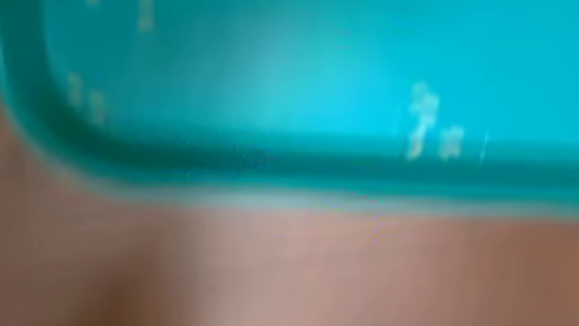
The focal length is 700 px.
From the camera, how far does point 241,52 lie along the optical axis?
23.8 cm

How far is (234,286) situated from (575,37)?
172 mm

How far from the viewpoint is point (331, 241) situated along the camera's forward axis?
29.8cm

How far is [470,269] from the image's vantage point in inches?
12.29

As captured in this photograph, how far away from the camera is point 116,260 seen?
0.30 meters

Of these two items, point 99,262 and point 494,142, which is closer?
point 494,142

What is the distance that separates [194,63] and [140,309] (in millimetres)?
130

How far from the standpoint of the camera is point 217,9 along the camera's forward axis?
0.748ft

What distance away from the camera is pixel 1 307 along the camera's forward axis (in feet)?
1.02

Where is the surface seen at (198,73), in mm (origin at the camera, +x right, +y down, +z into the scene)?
(-32, -31, 243)

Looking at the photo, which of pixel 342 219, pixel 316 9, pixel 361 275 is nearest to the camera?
pixel 316 9

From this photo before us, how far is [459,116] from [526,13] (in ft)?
0.15

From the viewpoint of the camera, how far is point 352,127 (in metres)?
0.26

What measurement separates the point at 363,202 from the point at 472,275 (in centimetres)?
6.8

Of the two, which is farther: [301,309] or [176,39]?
[301,309]

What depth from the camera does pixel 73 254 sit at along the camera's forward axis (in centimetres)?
29.3

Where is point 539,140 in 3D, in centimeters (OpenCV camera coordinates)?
(9.5, -0.9, 26.8)

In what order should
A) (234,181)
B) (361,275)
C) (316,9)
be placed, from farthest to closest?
(361,275) → (234,181) → (316,9)

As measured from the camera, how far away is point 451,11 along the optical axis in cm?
23.3

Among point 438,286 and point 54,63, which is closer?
point 54,63

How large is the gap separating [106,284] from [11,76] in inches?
4.51

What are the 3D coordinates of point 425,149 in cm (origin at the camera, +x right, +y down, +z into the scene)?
(5.1, -0.6, 26.6)

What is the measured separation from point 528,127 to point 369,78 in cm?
6.6
